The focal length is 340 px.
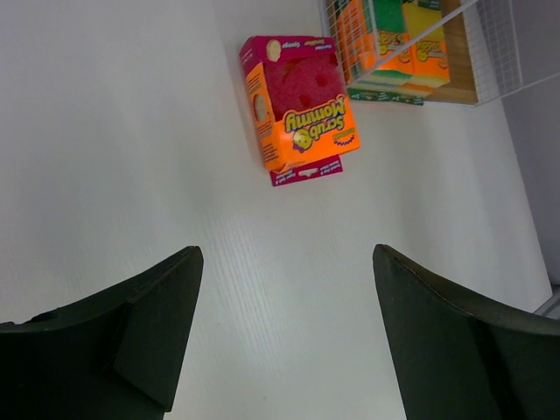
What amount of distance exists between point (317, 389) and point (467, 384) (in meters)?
0.35

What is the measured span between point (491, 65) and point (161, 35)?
1.906 ft

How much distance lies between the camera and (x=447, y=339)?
7.9cm

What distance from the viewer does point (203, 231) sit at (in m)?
0.34

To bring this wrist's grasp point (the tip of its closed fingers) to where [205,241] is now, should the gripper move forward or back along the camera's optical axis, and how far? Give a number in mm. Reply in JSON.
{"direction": "forward", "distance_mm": 186}

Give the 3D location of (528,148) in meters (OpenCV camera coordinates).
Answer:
(0.455, -0.116, 0.628)

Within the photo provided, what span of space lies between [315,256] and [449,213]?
25.1 cm

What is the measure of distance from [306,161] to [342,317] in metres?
0.19

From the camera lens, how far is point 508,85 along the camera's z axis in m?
0.63

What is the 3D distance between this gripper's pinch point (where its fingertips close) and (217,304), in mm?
211

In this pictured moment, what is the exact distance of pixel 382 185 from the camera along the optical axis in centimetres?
45.6

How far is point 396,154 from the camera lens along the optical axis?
47.4 centimetres

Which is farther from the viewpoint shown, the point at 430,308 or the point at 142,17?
the point at 142,17

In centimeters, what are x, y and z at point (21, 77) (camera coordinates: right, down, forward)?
(-21.5, -10.9, 27.7)

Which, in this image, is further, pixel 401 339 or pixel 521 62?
pixel 521 62

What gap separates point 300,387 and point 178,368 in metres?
0.29

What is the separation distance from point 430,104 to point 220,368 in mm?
466

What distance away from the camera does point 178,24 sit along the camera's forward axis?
0.34 m

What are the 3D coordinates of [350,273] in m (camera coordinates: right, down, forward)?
(0.080, 0.077, 0.417)

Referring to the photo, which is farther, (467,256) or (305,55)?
(467,256)

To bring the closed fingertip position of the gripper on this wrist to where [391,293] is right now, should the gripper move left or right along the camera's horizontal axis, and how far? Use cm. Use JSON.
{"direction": "right", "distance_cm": 3.8}

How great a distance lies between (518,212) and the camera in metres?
0.61

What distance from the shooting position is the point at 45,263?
0.27m

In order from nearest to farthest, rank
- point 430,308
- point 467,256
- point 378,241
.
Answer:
point 430,308
point 378,241
point 467,256

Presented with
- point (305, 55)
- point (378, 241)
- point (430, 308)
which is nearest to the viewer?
point (430, 308)

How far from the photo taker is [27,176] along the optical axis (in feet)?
0.89

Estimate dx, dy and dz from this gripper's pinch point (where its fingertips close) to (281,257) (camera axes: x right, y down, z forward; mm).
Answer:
(-4, 32, 225)
